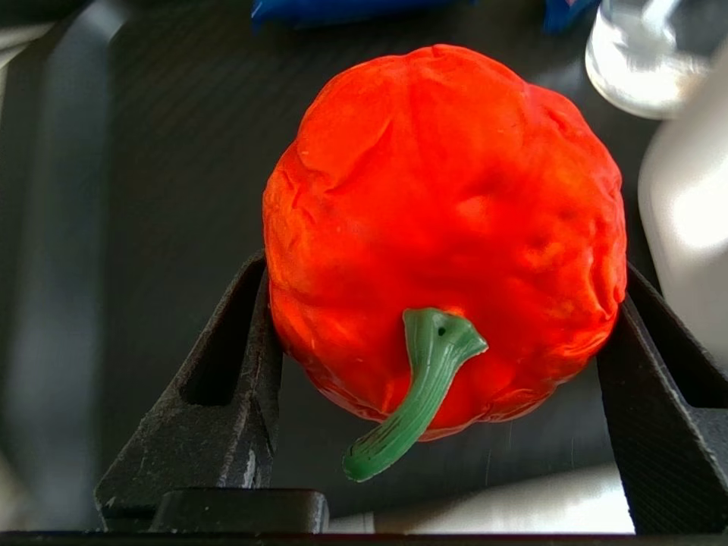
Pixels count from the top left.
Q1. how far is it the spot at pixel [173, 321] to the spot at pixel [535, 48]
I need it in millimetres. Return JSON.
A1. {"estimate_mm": 281}

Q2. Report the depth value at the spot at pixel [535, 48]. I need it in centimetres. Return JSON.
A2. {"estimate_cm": 32.1}

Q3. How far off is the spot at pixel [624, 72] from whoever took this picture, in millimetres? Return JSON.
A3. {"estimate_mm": 289}

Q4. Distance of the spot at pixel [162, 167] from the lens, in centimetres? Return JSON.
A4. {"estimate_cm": 31.3}

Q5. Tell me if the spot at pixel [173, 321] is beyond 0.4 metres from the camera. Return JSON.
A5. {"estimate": false}

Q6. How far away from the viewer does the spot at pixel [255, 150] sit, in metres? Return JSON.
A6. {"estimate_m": 0.313}

